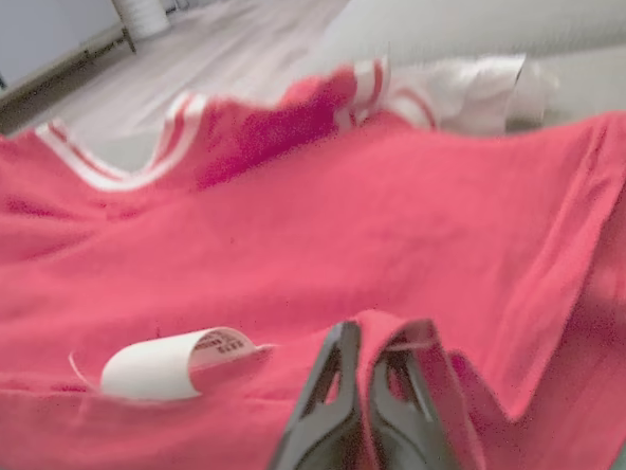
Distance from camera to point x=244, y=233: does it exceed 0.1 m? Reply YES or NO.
YES
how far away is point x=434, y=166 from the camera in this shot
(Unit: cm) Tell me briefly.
The z-distance from the camera to point x=434, y=166 is 19.4 cm.
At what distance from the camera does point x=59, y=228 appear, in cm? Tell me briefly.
The camera sees point x=59, y=228 at a depth of 26.6 cm.
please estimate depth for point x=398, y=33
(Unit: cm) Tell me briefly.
Point x=398, y=33 has a depth from the camera of 61.5 cm.
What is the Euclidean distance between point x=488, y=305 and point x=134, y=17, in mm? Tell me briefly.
The distance from point x=488, y=305 to point x=134, y=17 is 3512 mm.
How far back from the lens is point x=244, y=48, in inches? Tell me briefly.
The z-distance from the camera to point x=244, y=48 is 96.4 in.
